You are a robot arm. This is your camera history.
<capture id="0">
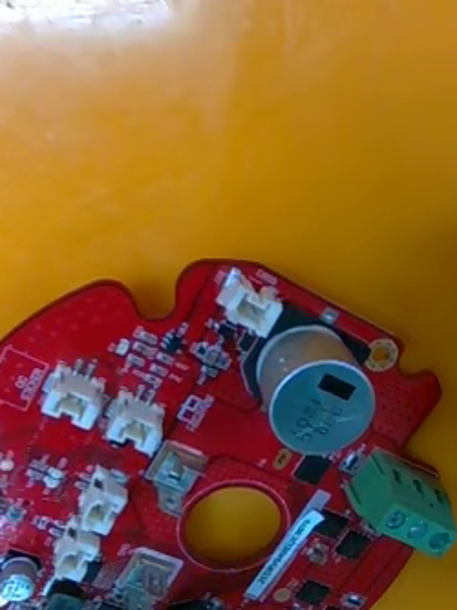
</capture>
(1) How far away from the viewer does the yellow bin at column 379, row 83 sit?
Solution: 11.6 cm.
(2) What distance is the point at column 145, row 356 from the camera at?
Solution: 11.7 cm.
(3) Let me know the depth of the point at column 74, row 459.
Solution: 12.2 cm.
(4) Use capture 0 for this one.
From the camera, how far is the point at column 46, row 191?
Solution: 12.2 cm.
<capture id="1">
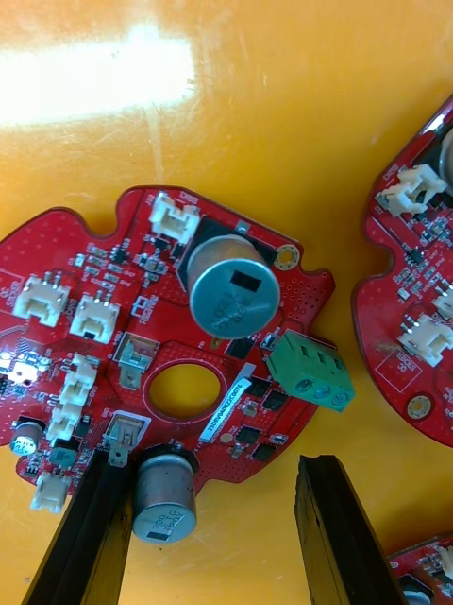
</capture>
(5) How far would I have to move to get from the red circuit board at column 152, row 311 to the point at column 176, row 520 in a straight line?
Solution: 5.4 cm.
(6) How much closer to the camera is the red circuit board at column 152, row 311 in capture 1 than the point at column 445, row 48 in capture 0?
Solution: 3.1 cm.
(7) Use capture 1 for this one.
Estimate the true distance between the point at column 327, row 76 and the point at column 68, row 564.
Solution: 10.9 cm.
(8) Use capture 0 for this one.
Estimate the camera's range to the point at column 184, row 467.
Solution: 12.2 cm.
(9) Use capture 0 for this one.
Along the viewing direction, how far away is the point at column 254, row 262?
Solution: 11.6 cm.
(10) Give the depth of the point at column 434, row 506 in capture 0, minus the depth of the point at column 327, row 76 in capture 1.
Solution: 4.9 cm.
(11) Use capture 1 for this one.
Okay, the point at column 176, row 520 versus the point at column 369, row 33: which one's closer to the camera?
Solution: The point at column 369, row 33.
